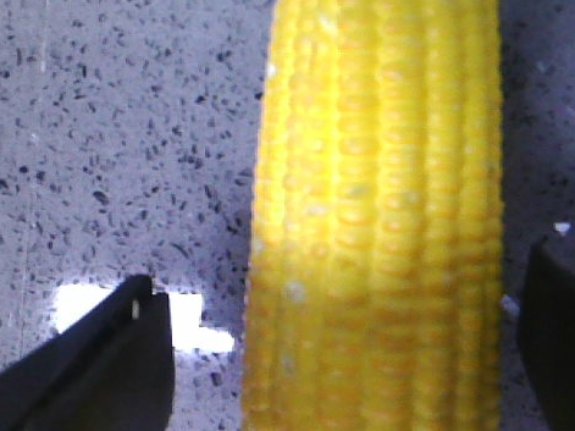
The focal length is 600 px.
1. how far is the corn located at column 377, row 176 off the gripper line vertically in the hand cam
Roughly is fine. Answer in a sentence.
The corn located at column 377, row 176 is 32 millimetres up.
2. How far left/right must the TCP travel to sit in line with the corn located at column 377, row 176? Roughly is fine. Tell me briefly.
Looks like 5 millimetres right.
